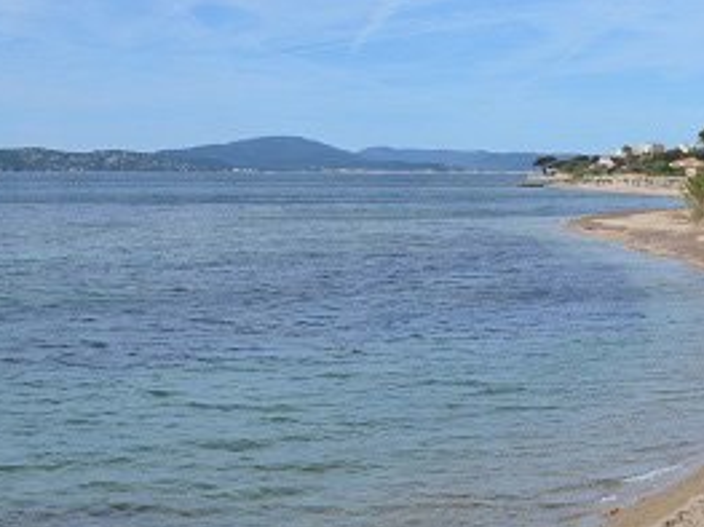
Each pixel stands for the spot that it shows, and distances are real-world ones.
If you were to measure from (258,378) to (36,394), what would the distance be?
367 cm

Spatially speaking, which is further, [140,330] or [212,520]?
[140,330]

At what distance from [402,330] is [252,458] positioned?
1371cm

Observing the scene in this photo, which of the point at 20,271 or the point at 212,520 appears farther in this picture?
the point at 20,271

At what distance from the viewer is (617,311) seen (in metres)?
31.8

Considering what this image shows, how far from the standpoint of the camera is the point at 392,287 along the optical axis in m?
39.7

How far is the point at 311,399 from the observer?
19482 millimetres

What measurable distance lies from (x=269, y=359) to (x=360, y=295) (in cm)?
1318

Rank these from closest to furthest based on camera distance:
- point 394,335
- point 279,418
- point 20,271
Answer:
point 279,418 < point 394,335 < point 20,271

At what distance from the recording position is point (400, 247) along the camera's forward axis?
61.1 meters

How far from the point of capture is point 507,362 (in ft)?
76.9

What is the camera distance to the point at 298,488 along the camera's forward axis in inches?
539

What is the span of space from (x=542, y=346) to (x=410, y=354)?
9.52ft

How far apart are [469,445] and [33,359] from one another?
11763 millimetres

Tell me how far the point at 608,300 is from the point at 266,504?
22.9 meters

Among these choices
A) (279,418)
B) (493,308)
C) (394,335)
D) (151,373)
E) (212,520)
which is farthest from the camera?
(493,308)

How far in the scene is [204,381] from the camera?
70.9 feet

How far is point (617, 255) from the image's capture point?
5354 centimetres

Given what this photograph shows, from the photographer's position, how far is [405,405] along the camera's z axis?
18.9 metres

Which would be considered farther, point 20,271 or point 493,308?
point 20,271

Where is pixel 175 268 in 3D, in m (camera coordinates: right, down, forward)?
(-6.79, 0.20, 49.06)

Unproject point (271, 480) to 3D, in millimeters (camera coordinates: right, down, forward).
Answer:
(-878, 2384, 14041)

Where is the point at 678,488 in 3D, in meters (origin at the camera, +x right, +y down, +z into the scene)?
(3.40, 2.34, 13.13)
